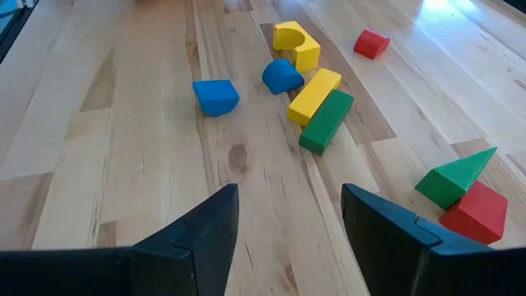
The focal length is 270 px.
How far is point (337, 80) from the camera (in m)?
0.28
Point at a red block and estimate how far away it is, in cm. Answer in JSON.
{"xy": [476, 213], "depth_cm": 18.3}
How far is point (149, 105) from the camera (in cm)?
27.4
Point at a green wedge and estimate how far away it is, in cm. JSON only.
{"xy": [456, 174], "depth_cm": 19.6}
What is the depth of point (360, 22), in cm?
38.5
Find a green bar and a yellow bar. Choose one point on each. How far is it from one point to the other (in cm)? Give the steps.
Green bar: at (328, 120), depth ≈ 24.8 cm
Yellow bar: at (314, 95), depth ≈ 26.7 cm
Difference across the image ≈ 2.8 cm
Depth difference = 26.7 - 24.8 = 1.9 cm
Straight-line distance = sqrt(difference across the image^2 + depth difference^2) = sqrt(2.8^2 + 1.9^2) = 3.4 cm
